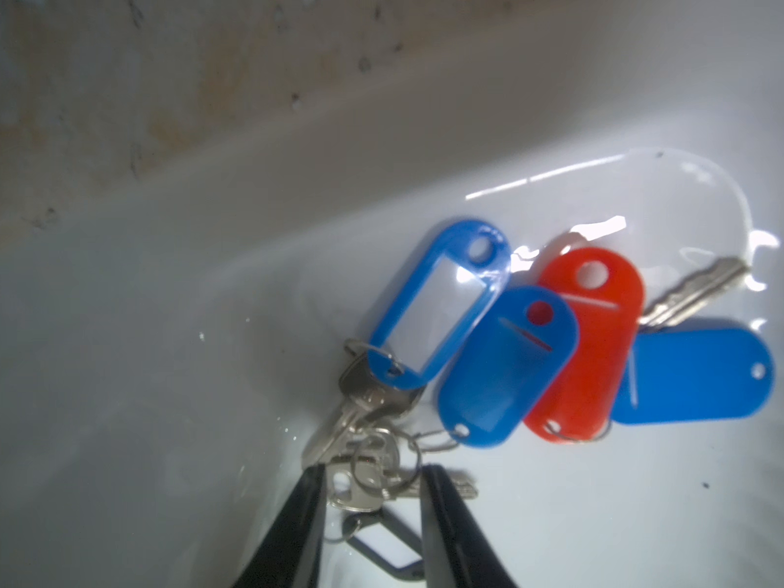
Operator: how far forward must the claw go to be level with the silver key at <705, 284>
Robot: 1.0 cm or so.
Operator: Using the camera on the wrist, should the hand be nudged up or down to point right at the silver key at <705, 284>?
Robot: Go up.
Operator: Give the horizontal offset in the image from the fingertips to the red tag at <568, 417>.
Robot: Maybe 4.9 cm right.
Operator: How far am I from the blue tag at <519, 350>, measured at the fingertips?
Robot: Looks like 5.2 cm.
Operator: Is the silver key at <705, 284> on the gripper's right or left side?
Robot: The silver key at <705, 284>? right.
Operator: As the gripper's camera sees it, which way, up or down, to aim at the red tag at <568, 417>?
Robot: Up from the camera's view.
